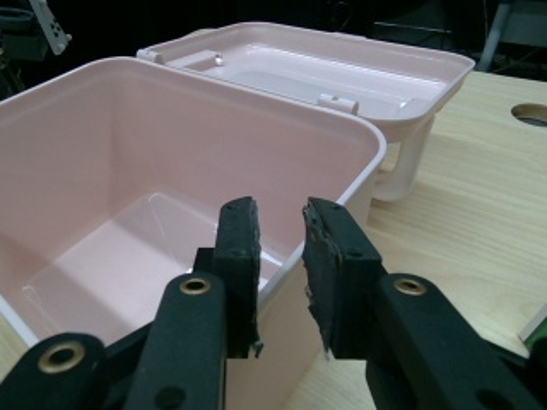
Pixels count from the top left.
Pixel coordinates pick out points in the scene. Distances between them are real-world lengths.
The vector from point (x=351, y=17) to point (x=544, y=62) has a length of 887 mm.
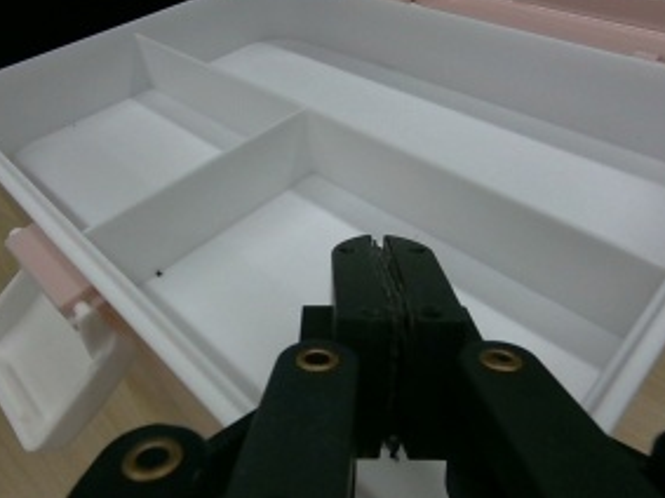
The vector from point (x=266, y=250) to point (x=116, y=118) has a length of 106 mm.
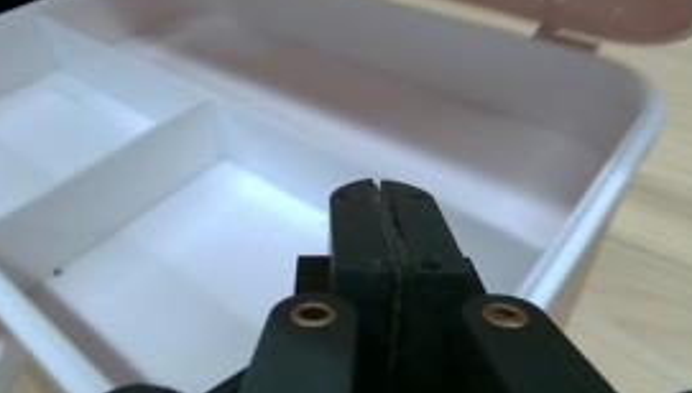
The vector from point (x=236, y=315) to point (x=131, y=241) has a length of 46 mm.
